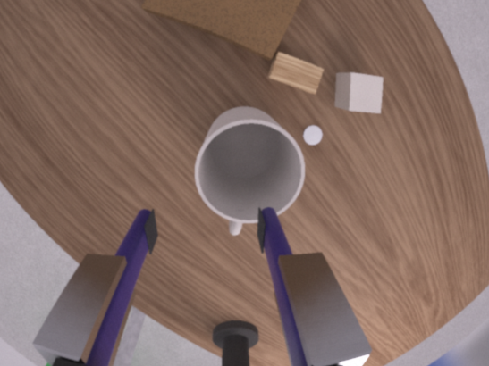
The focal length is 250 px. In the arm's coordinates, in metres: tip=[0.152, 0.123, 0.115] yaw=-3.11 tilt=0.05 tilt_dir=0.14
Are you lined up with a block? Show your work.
Block: pixel (295, 72)
Spot straight below the gripper: (218, 153)
Offset right in the picture ≈ 0.085 m
Offset up in the picture ≈ 0.096 m
Picture right, in the arm's axes = (cos(yaw), sin(yaw)) = (cos(-3.11), sin(-3.11)) = (-1.000, -0.032)
Picture up, in the arm's axes = (-sin(yaw), cos(yaw)) = (0.032, -1.000)
Move = offset right * picture right + offset up * picture up = 0.085 * (-1.000, -0.032) + 0.096 * (0.032, -1.000) = (-0.082, -0.099) m
New position = tip + move = (0.152, 0.123) + (-0.082, -0.099) = (0.070, 0.024) m
Length of the move = sqrt((-0.082)^2 + (-0.099)^2) = 0.129 m
Lined up (within 0.02 m)? 0.129 >= 0.02, so no
